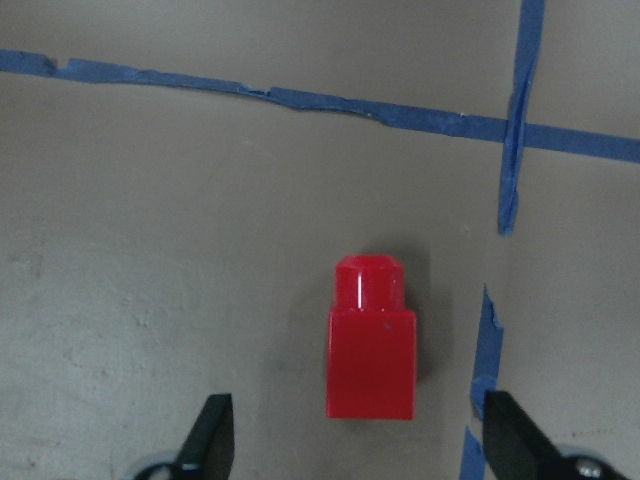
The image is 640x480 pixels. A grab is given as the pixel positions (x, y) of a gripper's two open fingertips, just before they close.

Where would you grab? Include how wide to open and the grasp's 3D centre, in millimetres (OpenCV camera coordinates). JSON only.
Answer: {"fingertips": [[302, 322], [437, 334]], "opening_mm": 54, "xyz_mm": [19, 36, 186]}

